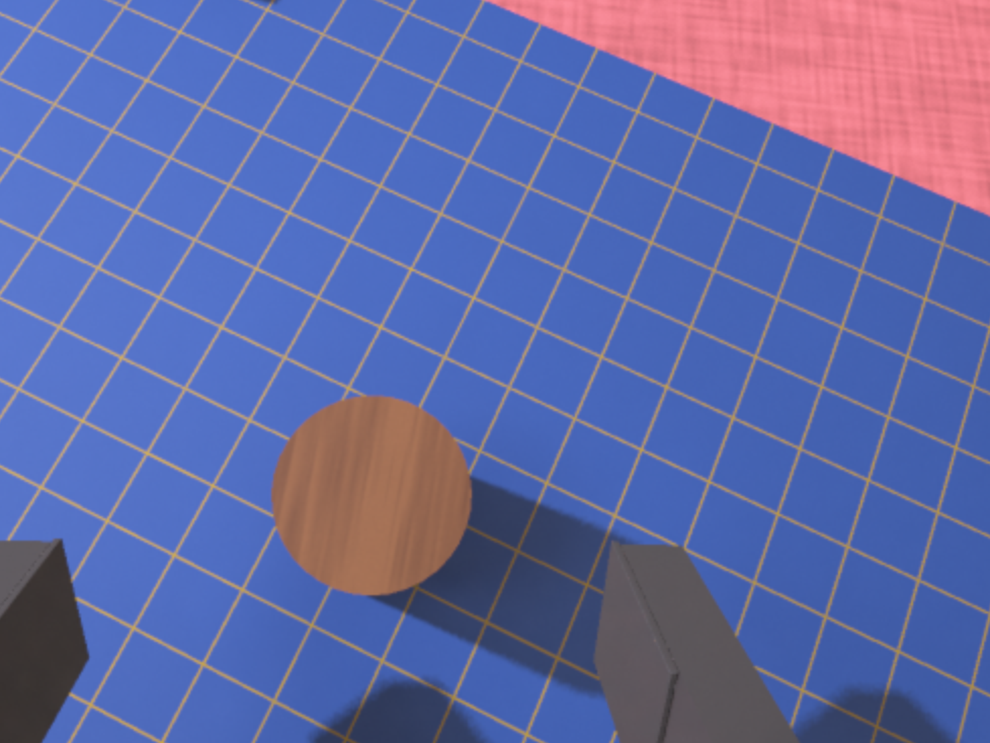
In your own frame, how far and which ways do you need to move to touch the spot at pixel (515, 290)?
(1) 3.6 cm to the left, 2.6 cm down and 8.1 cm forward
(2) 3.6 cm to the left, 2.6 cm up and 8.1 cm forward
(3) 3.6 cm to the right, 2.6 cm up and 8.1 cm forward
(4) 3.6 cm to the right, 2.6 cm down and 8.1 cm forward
3
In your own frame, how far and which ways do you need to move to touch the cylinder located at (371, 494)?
0.4 cm to the right, 1.0 cm up and 1.4 cm forward
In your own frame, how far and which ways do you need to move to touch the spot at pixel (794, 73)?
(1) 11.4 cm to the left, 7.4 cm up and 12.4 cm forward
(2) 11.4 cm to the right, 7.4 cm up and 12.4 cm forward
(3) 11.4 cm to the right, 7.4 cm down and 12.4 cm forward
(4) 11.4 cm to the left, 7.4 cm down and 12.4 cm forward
2
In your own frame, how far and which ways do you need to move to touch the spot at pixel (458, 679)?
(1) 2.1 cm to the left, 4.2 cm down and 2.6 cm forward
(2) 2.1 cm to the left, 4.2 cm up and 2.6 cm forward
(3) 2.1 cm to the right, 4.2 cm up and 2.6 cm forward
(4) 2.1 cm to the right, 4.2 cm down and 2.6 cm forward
4
